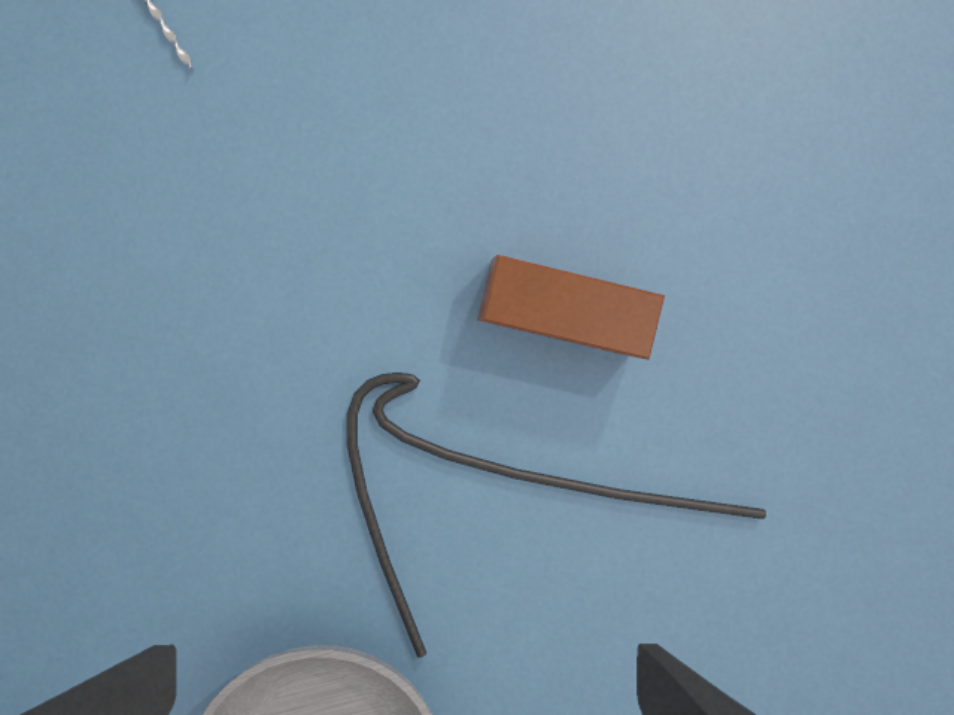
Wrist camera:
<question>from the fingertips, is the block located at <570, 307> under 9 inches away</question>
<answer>yes</answer>
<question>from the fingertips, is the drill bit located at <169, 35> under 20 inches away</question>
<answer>yes</answer>
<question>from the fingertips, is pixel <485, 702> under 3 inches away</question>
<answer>no</answer>
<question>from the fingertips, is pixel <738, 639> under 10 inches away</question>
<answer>yes</answer>
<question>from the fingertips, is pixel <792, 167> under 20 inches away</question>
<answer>yes</answer>
